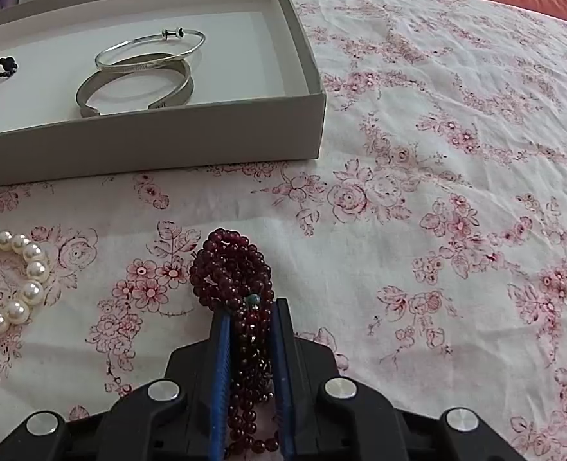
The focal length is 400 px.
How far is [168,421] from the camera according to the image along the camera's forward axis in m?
0.072

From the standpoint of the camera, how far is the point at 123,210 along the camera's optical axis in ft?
0.509

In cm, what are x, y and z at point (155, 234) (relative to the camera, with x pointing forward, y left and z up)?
(14.8, 4.9, -0.2)

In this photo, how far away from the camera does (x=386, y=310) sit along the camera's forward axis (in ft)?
0.433

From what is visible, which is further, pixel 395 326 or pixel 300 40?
pixel 300 40

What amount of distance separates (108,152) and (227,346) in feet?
0.335

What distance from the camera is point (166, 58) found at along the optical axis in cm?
20.2

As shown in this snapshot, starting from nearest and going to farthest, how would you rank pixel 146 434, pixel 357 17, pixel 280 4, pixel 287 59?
pixel 146 434 < pixel 287 59 < pixel 280 4 < pixel 357 17

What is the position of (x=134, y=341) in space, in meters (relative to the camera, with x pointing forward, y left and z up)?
(0.122, 0.049, -0.037)

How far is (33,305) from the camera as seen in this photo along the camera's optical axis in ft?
0.410

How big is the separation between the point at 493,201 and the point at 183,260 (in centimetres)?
13.7

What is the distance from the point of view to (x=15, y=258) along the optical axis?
0.454 ft

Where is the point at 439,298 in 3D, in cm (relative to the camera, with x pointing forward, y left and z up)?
(13.5, -5.7, -2.5)

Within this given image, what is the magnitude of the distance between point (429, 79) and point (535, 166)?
86 mm

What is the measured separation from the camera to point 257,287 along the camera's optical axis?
0.414ft

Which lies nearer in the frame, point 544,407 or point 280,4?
point 544,407

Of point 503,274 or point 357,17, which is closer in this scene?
point 503,274

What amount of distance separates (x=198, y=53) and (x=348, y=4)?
152 millimetres

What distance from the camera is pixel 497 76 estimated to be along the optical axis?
0.777ft

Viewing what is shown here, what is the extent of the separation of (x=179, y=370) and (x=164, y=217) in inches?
3.13

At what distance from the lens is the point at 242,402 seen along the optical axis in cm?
10.7

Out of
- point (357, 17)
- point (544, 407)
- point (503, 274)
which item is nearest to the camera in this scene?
point (544, 407)

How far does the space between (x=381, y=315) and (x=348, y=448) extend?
0.226 feet
